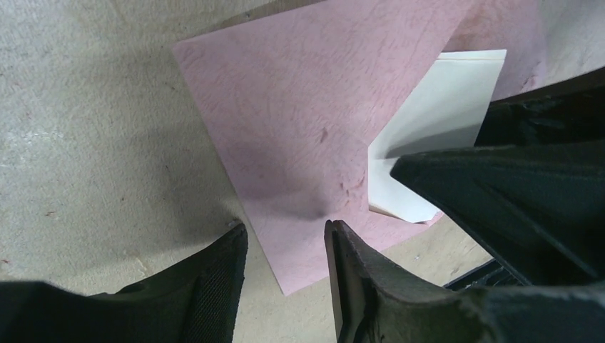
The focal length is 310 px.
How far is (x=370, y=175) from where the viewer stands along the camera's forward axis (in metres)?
0.162

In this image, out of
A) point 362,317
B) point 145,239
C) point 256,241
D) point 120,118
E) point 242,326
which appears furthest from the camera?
point 242,326

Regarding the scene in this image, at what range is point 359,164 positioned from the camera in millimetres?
155

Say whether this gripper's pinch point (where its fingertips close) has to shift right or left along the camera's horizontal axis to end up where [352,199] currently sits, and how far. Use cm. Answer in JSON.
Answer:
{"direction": "right", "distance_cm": 3.3}

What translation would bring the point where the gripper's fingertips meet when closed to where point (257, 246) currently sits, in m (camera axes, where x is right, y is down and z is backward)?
(-0.018, 0.014, -0.013)

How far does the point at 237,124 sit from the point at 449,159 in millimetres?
83

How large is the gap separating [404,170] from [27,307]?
12.9 cm

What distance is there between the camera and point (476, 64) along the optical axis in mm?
125

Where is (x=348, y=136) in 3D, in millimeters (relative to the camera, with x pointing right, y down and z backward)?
(19, -17, -142)

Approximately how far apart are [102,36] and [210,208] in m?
0.074

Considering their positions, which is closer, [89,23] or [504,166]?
[89,23]

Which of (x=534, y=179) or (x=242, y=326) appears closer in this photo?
(x=534, y=179)

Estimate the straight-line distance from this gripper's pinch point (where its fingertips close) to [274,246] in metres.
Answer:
0.027

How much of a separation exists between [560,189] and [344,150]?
0.081 meters

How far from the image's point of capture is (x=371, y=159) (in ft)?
0.509

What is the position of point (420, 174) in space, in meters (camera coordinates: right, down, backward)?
(0.048, 0.000, -0.130)

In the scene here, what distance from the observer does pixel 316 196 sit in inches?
6.16

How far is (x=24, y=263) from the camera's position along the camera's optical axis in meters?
0.109

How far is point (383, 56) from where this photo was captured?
0.125 meters

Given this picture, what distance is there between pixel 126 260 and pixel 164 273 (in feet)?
0.207

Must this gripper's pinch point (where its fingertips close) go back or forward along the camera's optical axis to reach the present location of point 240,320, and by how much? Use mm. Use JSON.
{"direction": "forward", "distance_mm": 49}

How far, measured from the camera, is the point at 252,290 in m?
0.184

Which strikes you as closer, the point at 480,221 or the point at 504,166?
the point at 504,166

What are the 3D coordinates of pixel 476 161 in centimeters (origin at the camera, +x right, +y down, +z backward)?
(6.2, -0.5, -11.2)

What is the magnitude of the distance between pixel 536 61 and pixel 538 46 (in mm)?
11

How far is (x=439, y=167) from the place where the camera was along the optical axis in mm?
122

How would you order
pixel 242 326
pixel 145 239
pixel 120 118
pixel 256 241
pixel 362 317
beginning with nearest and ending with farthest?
pixel 362 317
pixel 120 118
pixel 145 239
pixel 256 241
pixel 242 326
